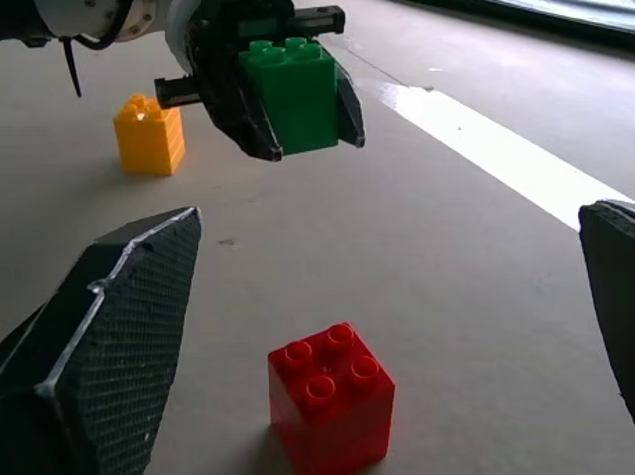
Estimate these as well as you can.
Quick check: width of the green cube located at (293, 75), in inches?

1.2 inches.

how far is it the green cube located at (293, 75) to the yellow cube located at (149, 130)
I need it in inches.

5.6 inches.

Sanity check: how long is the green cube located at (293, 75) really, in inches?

1.7 inches.

